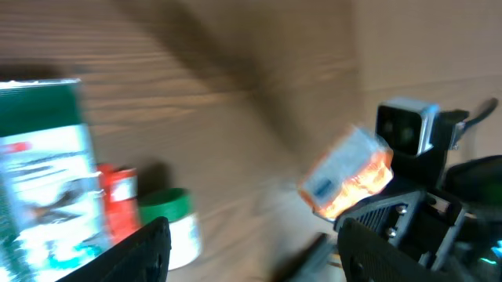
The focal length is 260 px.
Query: Does reaching the green-lidded jar seen at x=168, y=203 mean moving the hand left or right?
[A] left
[B] right
Result: A
Query: distance from camera to the green-lidded jar seen at x=168, y=203?
[A] 29.5 cm
[B] 46.6 cm
Result: A
